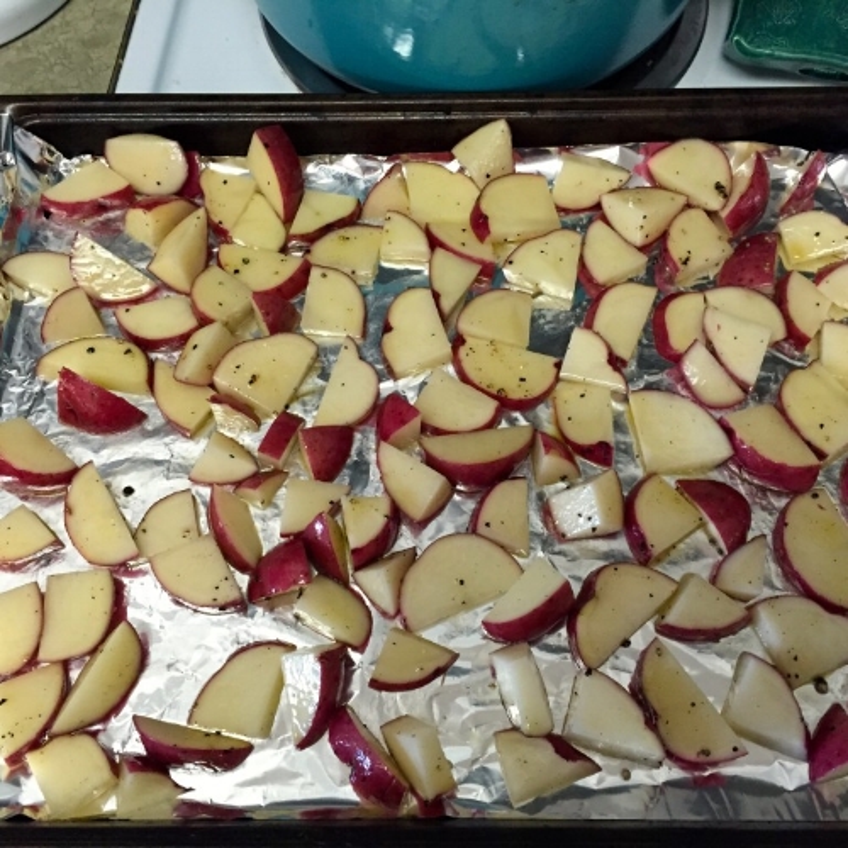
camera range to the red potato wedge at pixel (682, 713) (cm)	52.5
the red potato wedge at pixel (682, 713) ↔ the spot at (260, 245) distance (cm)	28.4
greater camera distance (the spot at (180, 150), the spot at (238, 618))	spot at (180, 150)
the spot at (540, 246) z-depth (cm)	63.6
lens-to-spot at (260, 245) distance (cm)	64.7
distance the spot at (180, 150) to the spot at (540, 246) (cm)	17.0
